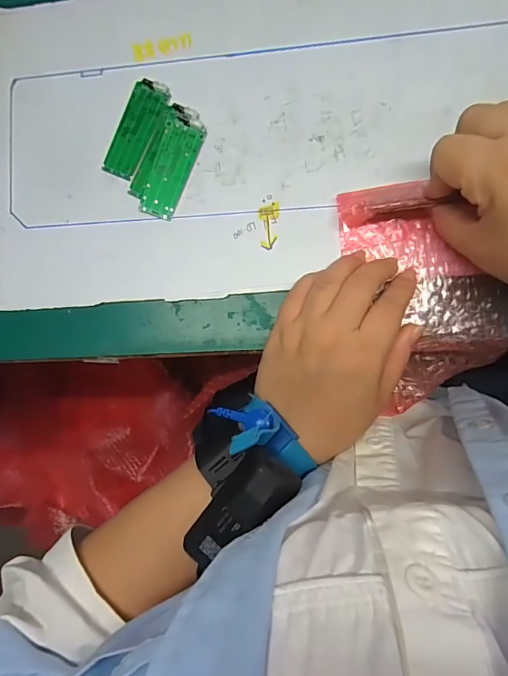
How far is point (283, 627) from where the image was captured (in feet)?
0.45

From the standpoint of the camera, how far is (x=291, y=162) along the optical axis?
11.70 inches

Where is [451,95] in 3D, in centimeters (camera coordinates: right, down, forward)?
(13.4, -16.5, 28.3)

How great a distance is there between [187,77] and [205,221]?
0.11 metres

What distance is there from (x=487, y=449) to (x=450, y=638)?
4.36 inches

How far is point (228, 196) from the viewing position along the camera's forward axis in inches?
11.83

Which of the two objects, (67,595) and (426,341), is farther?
(426,341)

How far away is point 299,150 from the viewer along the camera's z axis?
0.30 m

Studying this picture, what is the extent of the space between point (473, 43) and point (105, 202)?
0.28 meters

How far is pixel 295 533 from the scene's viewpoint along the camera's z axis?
0.17 metres

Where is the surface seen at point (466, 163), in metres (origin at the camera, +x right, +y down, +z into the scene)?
(0.106, -0.087, 0.209)

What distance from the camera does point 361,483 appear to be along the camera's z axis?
0.25 m

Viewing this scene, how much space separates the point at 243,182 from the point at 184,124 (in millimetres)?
60

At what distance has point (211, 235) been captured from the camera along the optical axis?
0.990ft

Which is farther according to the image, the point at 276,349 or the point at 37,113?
the point at 37,113

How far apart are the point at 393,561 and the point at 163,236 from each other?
0.815ft

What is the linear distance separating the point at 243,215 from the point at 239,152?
0.153ft

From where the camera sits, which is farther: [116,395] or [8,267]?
[116,395]

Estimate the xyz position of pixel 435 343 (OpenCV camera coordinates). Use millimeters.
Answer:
(123, 4, 284)

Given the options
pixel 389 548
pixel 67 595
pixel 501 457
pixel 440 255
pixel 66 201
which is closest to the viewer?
pixel 389 548

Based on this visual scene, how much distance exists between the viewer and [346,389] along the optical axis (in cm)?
23.9

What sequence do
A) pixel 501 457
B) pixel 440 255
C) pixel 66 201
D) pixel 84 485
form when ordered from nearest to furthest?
pixel 501 457
pixel 440 255
pixel 66 201
pixel 84 485

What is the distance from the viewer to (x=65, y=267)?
1.019ft
